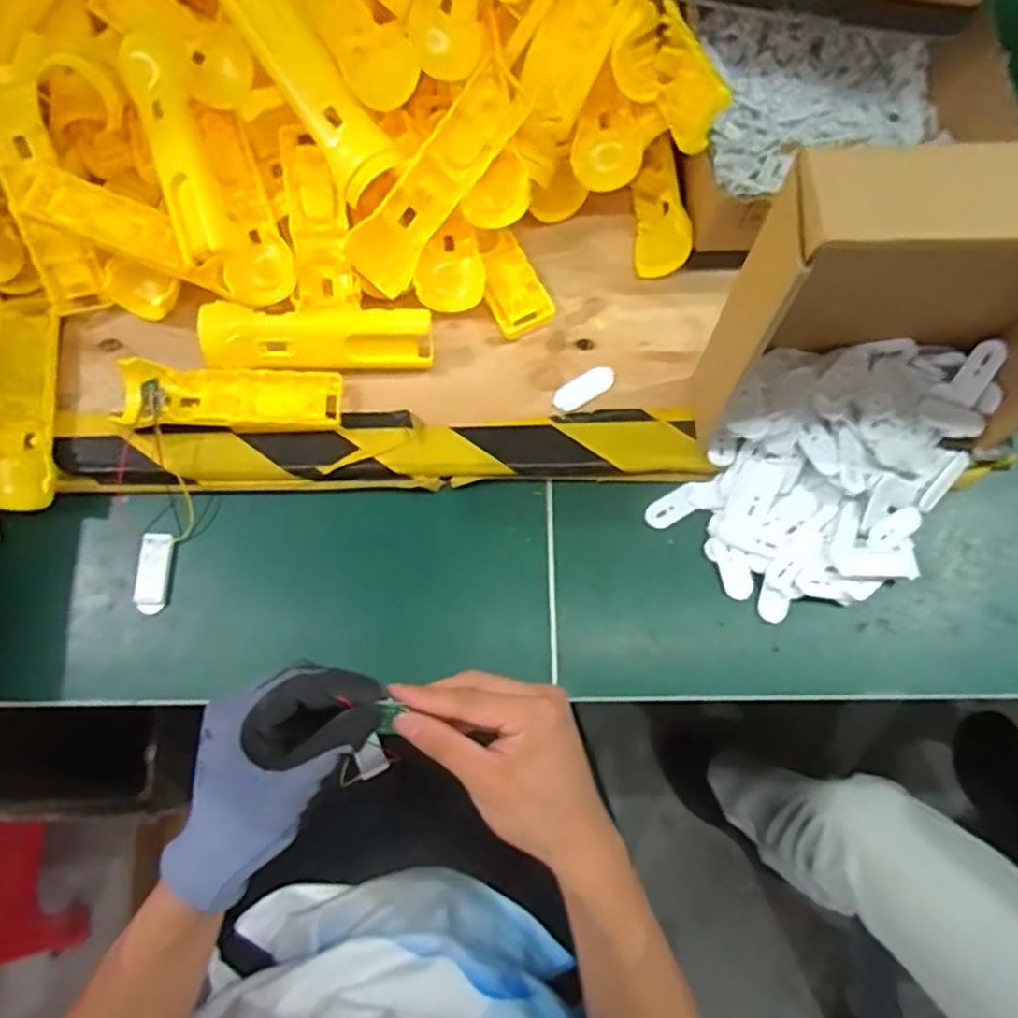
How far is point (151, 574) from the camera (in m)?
0.467
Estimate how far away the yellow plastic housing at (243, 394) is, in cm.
48.2
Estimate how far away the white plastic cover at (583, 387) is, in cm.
48.9
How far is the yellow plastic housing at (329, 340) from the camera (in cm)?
47.5
